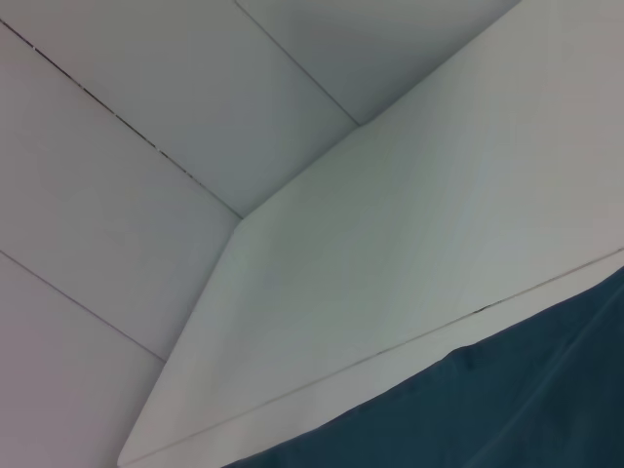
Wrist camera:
From where the picture was taken, the shirt at (x=507, y=410) is about 38.6 cm away.
From where the picture was taken, the spot at (x=412, y=185) is about 72.0 cm away.
From where the picture was taken, the spot at (x=88, y=190) is about 104.2 cm away.
From where the picture was taken, the spot at (x=419, y=321) is about 52.7 cm away.
From where the picture was taken, the spot at (x=271, y=214) is about 110.5 cm away.
From where the picture was taken, the spot at (x=188, y=255) is about 114.5 cm away.
The spot at (x=123, y=294) has a depth from the camera of 103.4 cm.
The direct distance between the shirt at (x=507, y=410) and the spot at (x=88, y=190) works out to 86.2 cm.
